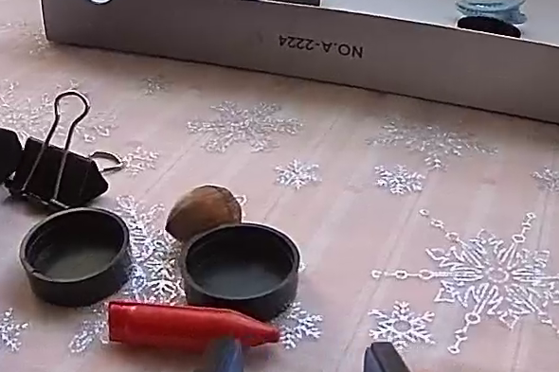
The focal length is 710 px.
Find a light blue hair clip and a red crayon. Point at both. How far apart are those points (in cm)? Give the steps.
Light blue hair clip: at (492, 1), depth ≈ 37.5 cm
Red crayon: at (160, 326), depth ≈ 17.8 cm
Offset in the image plane ≈ 19.8 cm
Depth offset = 37.5 - 17.8 = 19.7 cm
Distance = √(offset in the image plane² + depth offset²) = √(19.8² + 19.7²) = 27.9 cm
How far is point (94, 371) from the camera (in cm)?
17.6
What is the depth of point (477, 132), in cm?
28.0
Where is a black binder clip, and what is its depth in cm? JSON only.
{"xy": [50, 176], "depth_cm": 23.0}
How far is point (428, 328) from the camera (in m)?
0.193
